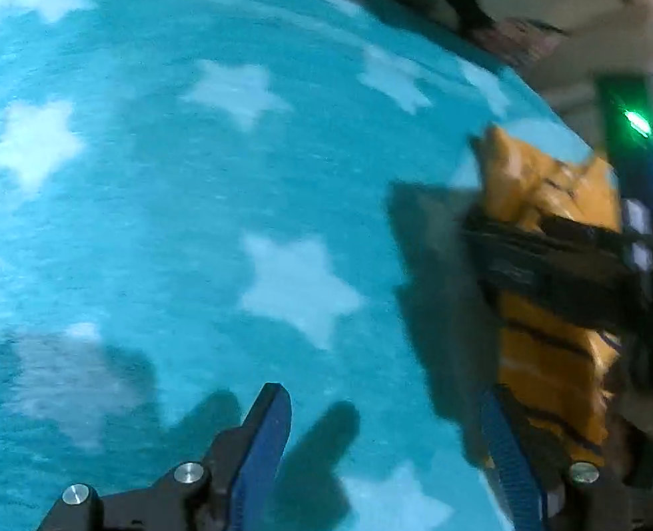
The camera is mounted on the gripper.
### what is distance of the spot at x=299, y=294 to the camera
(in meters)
Roughly 0.18 meters.

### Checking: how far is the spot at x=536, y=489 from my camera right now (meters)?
Roughly 0.07 meters from the viewpoint.

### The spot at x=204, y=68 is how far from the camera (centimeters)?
Estimated at 20 centimeters.

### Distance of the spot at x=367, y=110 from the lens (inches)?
Roughly 9 inches.

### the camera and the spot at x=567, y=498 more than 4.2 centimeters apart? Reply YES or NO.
YES

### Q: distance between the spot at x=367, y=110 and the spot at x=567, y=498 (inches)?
approx 9 inches

